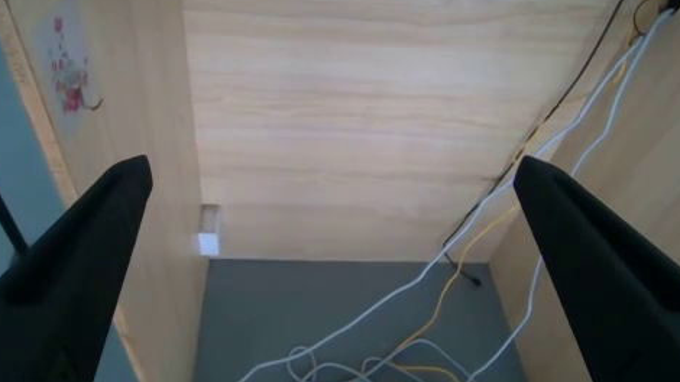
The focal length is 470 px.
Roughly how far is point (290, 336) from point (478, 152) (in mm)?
584

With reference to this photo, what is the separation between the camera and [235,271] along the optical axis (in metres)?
1.207

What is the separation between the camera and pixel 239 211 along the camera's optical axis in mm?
1098

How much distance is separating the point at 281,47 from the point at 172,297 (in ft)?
1.453

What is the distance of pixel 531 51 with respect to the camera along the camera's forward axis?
88.3 cm

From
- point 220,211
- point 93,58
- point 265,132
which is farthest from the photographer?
point 220,211

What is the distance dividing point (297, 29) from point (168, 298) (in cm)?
47.0

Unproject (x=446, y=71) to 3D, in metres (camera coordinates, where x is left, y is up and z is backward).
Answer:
(-0.189, 0.213, -0.893)

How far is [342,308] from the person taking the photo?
1189mm

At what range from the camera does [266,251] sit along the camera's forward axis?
3.977 ft

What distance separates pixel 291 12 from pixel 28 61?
56.8 centimetres

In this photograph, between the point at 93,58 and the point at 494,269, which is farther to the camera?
the point at 494,269

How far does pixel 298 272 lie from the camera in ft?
4.043

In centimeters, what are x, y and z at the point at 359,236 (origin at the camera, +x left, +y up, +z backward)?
(-4.7, -11.3, -121.0)

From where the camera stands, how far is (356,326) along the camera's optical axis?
1167mm

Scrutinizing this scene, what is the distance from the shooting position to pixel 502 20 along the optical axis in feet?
2.738

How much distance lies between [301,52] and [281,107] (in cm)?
11.9

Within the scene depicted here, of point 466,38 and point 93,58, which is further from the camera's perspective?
point 466,38

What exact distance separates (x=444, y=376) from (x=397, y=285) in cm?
23.7

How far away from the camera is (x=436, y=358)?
45.25 inches

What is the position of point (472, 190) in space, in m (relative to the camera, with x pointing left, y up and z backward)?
(-0.295, 0.000, -1.126)

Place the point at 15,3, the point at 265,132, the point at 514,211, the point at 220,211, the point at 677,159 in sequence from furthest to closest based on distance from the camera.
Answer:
the point at 514,211 > the point at 220,211 > the point at 265,132 > the point at 677,159 > the point at 15,3
